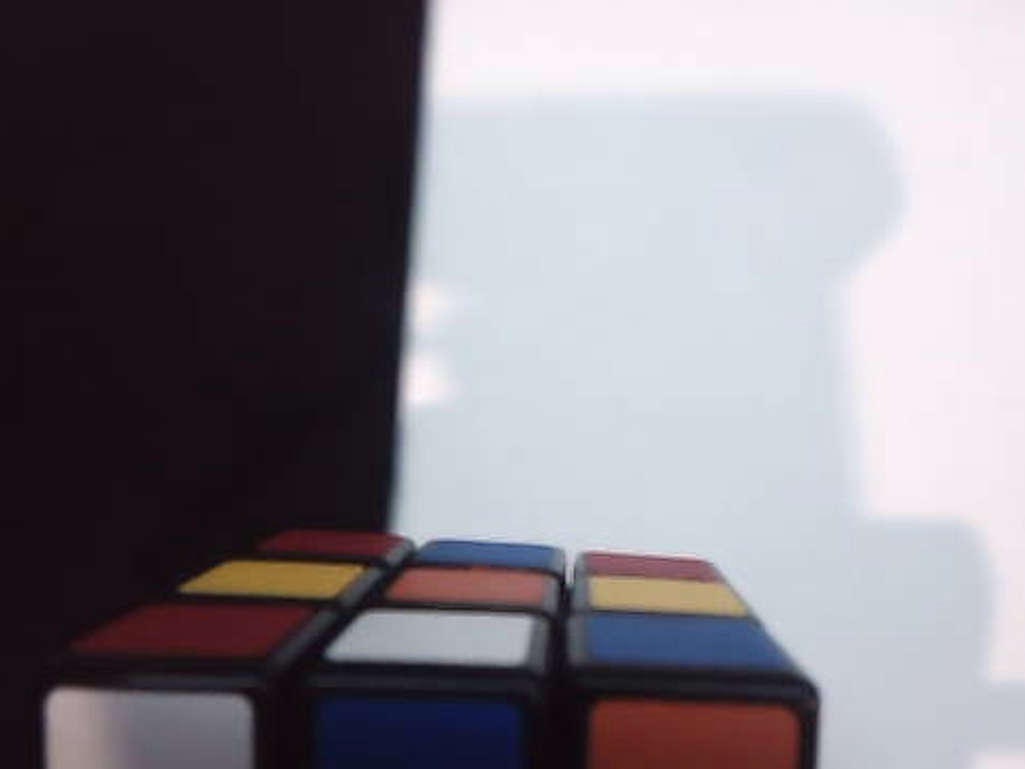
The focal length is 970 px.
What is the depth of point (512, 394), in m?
0.166
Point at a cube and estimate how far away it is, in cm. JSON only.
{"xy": [162, 699], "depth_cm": 6.9}
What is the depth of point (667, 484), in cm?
16.8
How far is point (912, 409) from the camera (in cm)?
16.5
